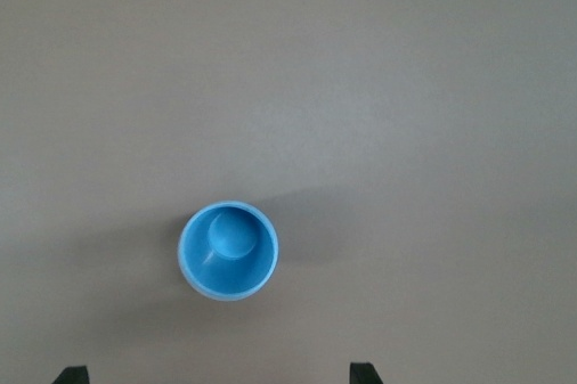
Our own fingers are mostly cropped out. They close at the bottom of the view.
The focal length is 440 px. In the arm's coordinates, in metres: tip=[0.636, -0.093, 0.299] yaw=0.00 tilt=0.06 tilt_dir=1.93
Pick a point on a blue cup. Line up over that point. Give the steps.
Blue cup: at (229, 246)
Where the gripper would land: (242, 250)
Gap right in the image ≈ -0.013 m
Gap up in the image ≈ 0.003 m
Image right, in the arm's axes = (cos(yaw), sin(yaw)) = (cos(0.00), sin(0.00)) = (1.000, 0.000)
Image up, in the arm's axes = (-sin(yaw), cos(yaw)) = (0.000, 1.000)
Move = gap right · image right + gap up · image up = -0.013 · (1.000, 0.000) + 0.003 · (0.000, 1.000) = (-0.013, 0.003) m
Target = tip + move = (0.636, -0.093) + (-0.013, 0.003) = (0.623, -0.090) m
Distance to move = √((-0.013)² + 0.003²) = 0.013 m
Lined up before the move (within 0.02 m)? 0.013 < 0.02, so yes
